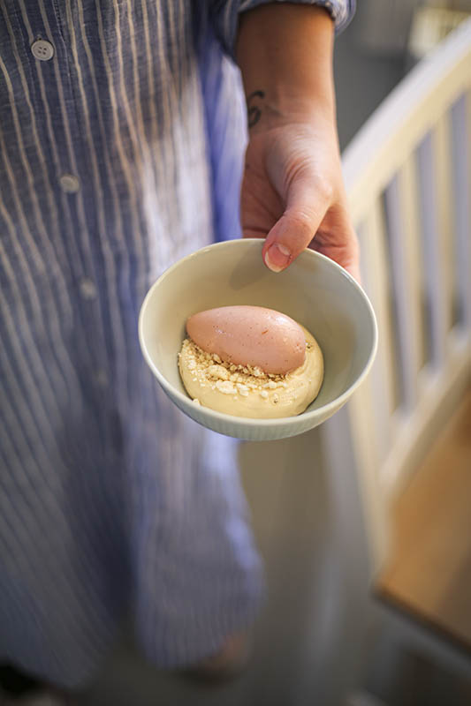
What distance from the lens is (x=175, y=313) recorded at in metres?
0.45

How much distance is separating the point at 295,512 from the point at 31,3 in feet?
3.80

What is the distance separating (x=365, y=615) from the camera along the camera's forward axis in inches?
46.3

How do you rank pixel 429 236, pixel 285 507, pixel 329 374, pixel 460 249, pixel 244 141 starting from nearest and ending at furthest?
pixel 329 374
pixel 244 141
pixel 429 236
pixel 460 249
pixel 285 507

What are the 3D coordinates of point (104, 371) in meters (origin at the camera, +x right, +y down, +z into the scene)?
(-0.16, 0.02, 0.70)

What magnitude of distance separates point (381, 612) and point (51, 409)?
717 millimetres

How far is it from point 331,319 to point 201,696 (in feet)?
3.33

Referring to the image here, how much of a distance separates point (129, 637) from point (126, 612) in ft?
0.34

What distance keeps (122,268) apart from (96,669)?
0.82m

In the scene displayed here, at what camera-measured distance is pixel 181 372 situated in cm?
44

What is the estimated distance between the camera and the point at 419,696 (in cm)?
106

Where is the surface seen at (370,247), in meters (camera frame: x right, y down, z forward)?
(0.16, -0.13, 0.69)

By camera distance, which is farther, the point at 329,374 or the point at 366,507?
the point at 366,507

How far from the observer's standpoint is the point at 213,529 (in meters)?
0.95

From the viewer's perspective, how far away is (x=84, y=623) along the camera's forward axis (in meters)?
0.98

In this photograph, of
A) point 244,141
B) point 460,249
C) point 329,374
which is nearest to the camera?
point 329,374

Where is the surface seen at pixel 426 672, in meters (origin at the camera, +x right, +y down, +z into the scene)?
(0.36, 0.61, 1.09)

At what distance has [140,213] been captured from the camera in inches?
22.5

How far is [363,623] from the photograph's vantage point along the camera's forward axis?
1.18m

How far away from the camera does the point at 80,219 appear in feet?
1.85

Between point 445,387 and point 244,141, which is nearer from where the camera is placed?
point 244,141

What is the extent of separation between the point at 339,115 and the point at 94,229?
3.26 feet

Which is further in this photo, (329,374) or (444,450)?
(444,450)
